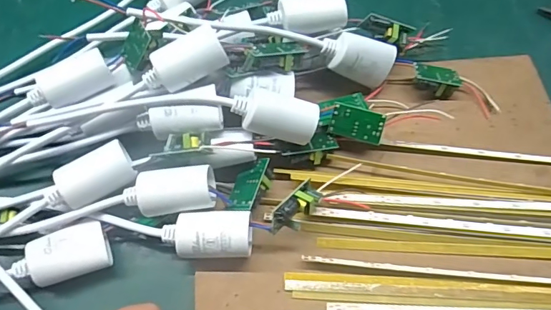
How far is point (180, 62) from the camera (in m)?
0.264
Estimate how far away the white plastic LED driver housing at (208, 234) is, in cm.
26.7
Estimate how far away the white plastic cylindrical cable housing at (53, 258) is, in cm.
26.6
